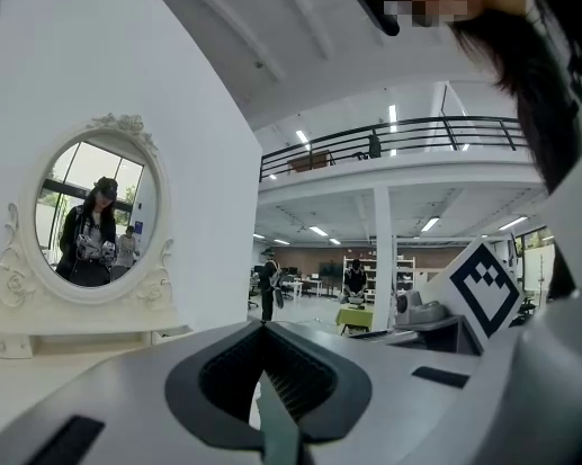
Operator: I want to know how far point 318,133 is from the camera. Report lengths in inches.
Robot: ~204.4 in.
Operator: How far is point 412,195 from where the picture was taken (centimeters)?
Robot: ~273.8 cm.
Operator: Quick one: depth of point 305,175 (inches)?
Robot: ~129.4 in.
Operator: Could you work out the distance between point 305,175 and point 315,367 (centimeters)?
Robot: ~344.9 cm.
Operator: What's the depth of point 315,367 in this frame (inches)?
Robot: ~2.5 in.
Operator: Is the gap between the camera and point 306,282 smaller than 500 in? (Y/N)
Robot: Y.
